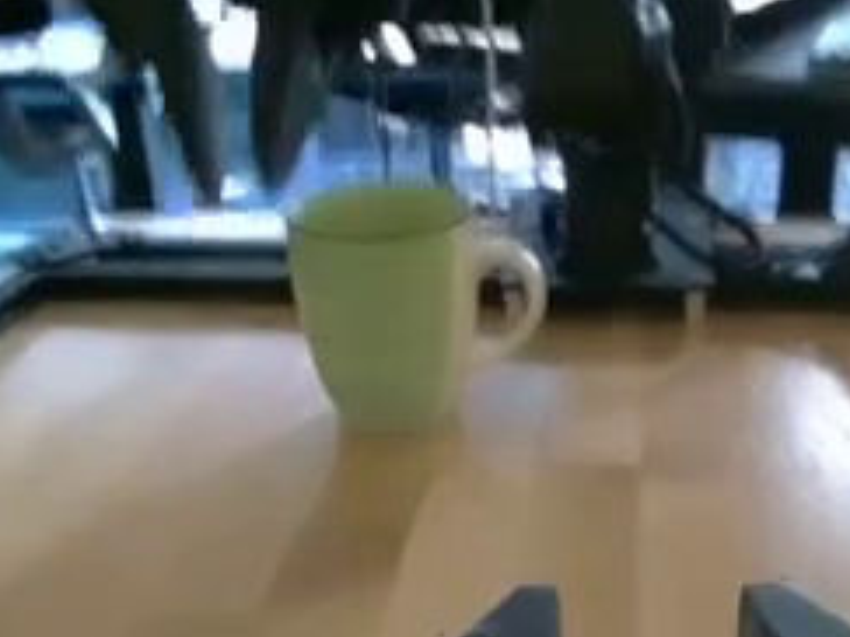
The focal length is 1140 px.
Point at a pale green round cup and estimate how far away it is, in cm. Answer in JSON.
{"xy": [397, 257], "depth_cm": 50.0}
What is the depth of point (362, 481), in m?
0.52
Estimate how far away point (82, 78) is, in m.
1.94
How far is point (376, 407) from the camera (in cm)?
54.3
